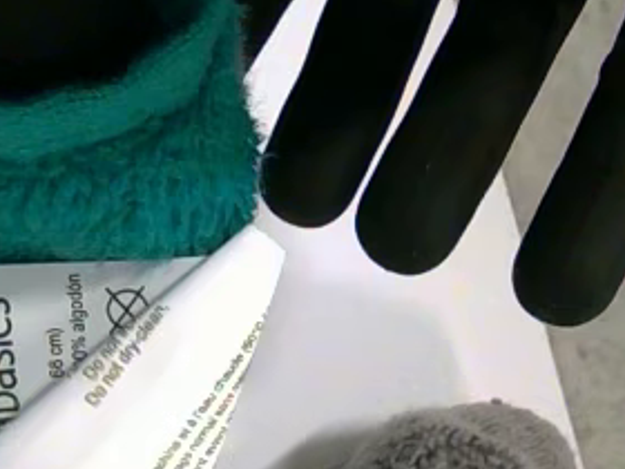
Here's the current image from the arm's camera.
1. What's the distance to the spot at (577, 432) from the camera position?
22.4 inches
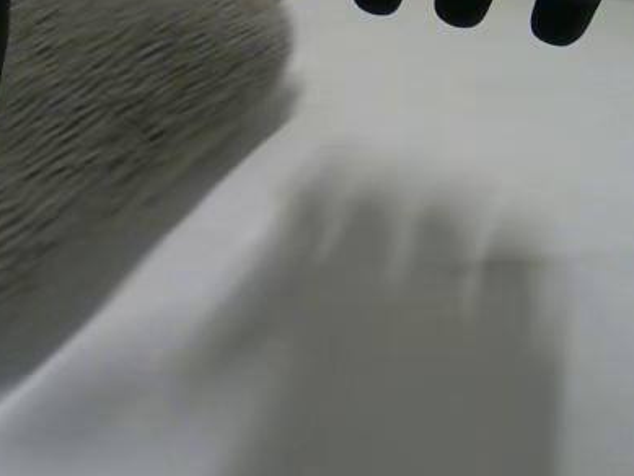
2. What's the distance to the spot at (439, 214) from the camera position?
9.2 inches
